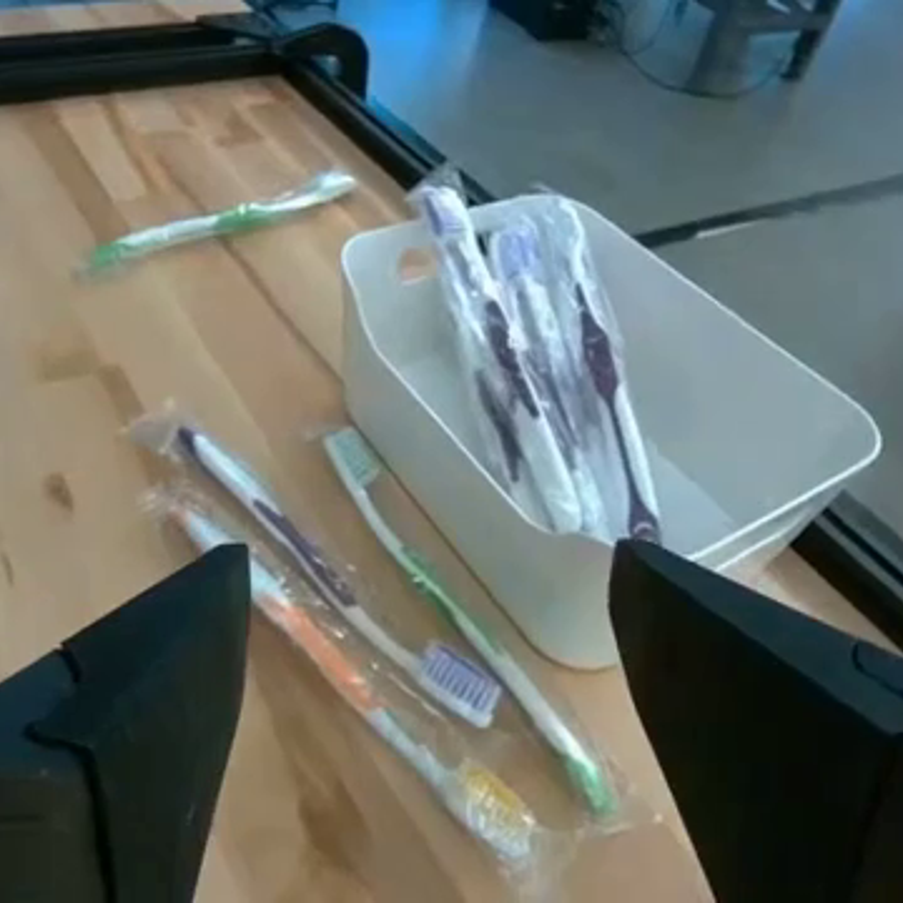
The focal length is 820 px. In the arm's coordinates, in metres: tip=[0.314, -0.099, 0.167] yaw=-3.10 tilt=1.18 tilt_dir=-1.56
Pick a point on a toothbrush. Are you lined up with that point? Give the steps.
Toothbrush: pixel (357, 465)
Where the gripper would land if lowered straight down: below the image
Offset right in the image ≈ -0.007 m
Offset up in the image ≈ 0.187 m
Image right, in the arm's axes = (cos(yaw), sin(yaw)) = (cos(-3.10), sin(-3.10)) = (-0.999, -0.042)
Image up, in the arm's axes = (-sin(yaw), cos(yaw)) = (0.042, -0.999)
Move = offset right · image right + offset up · image up = -0.007 · (-0.999, -0.042) + 0.187 · (0.042, -0.999) = (0.015, -0.187) m
Goal = tip + move = (0.314, -0.099) + (0.015, -0.187) = (0.329, -0.286) m
Length of the move = √(0.015² + (-0.187)²) = 0.188 m
Lined up (within 0.02 m)? 0.188 ≥ 0.02, so no
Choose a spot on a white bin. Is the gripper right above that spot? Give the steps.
White bin: pixel (758, 435)
Where the gripper would land if lowered straight down: below the image
Offset right in the image ≈ 0.159 m
Offset up in the image ≈ 0.184 m
Image right, in the arm's axes = (cos(yaw), sin(yaw)) = (cos(-3.10), sin(-3.10)) = (-0.999, -0.042)
Image up, in the arm's axes = (-sin(yaw), cos(yaw)) = (0.042, -0.999)
Move = offset right · image right + offset up · image up = 0.159 · (-0.999, -0.042) + 0.184 · (0.042, -0.999) = (-0.151, -0.190) m
Goal = tip + move = (0.314, -0.099) + (-0.151, -0.190) = (0.163, -0.289) m
Length of the move = √((-0.151)² + (-0.190)²) = 0.243 m
Lined up (within 0.02 m)? 0.243 ≥ 0.02, so no
